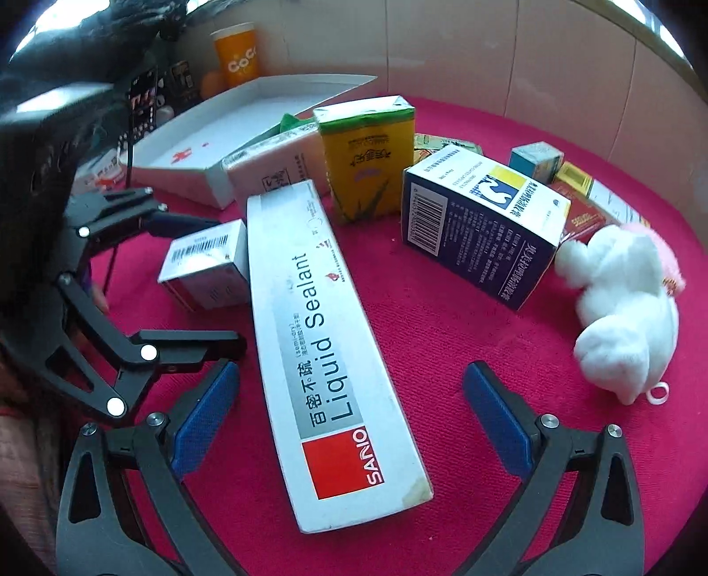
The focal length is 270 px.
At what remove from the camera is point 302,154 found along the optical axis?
0.548 ft

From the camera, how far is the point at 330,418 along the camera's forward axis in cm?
8.1

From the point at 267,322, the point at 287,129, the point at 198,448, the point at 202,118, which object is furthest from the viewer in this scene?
the point at 202,118

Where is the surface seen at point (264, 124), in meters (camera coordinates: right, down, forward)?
(-0.115, -0.215, 0.293)

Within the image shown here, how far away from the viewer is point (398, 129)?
12.6 cm

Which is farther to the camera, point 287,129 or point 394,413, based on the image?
point 287,129

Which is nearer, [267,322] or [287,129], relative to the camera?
[267,322]

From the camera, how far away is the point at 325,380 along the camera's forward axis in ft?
0.292

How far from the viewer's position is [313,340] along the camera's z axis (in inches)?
3.87

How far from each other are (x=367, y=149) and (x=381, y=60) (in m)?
0.354

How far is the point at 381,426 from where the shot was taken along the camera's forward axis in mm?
78

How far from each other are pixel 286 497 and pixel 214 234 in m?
0.137

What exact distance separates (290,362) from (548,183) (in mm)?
248

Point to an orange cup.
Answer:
[234,58]

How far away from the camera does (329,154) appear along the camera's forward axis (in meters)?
0.131

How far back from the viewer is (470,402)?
10.0cm

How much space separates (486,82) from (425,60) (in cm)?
10.0

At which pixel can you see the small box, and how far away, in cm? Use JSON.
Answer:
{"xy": [204, 265], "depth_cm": 12.3}

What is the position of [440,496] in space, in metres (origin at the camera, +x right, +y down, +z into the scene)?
(0.036, 0.085, 0.084)

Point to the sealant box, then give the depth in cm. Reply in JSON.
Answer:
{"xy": [319, 336], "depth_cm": 9.9}
